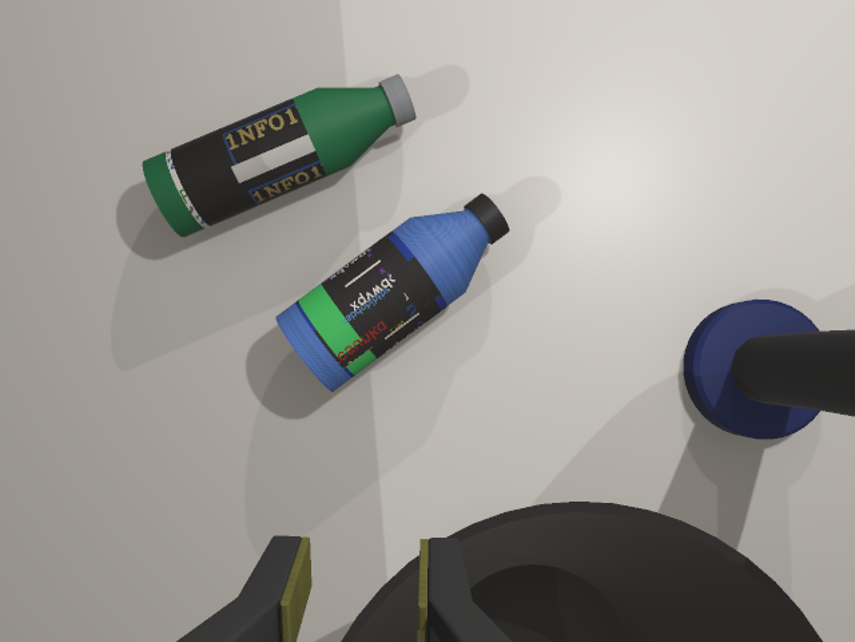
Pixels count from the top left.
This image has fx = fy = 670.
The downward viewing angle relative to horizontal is 86 degrees.
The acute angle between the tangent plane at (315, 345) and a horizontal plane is 7 degrees.
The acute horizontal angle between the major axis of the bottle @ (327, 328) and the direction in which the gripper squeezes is 38 degrees.
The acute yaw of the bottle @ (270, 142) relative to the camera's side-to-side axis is 24 degrees.
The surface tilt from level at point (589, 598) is 0 degrees.
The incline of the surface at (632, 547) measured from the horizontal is 65 degrees.
